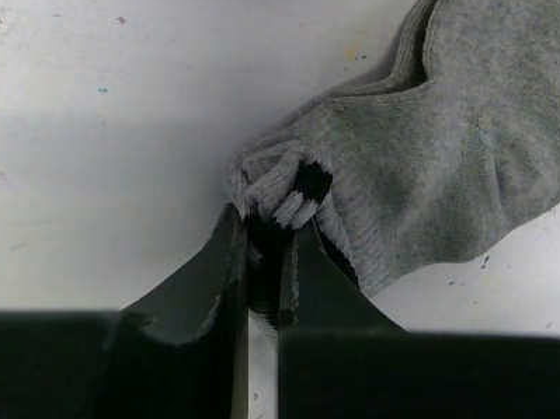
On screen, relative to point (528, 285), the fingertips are higher.
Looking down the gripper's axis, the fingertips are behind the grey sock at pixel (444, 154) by 2.4 centimetres.
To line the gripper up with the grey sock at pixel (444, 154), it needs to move 5.0 centimetres right.
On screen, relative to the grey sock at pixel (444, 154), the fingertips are lower.
